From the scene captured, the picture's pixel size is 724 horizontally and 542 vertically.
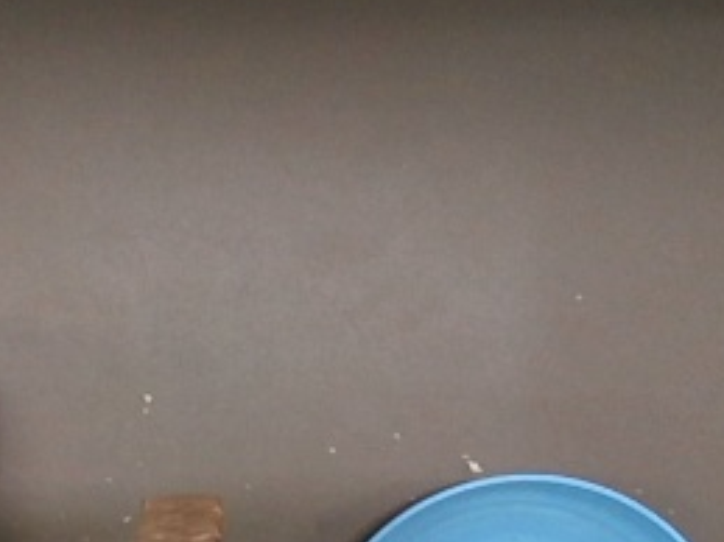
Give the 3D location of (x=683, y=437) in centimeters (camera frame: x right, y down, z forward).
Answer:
(15.0, 8.0, 53.0)

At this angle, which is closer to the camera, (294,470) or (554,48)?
(294,470)

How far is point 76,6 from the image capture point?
0.508 metres

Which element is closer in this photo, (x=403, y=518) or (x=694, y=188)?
(x=403, y=518)

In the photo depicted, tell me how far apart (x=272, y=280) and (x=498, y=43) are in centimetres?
15.3

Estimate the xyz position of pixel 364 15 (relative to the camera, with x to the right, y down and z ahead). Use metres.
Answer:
(-0.001, -0.117, 0.528)

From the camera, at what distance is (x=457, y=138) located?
20.80 inches

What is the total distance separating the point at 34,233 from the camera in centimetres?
49.3

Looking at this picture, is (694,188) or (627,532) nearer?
(627,532)

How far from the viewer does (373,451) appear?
1.663ft

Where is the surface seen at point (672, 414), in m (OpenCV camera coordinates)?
(0.145, 0.069, 0.530)

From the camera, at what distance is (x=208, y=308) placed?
502 millimetres

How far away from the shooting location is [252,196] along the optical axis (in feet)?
1.676

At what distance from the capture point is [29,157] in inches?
19.56

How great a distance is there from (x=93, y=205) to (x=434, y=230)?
15.9 cm

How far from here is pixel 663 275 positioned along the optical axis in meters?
0.536

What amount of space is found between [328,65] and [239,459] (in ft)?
0.616

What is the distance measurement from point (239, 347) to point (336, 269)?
0.058 metres

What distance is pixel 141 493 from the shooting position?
489 millimetres

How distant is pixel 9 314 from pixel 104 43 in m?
0.133

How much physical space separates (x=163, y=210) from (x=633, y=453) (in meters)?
0.248
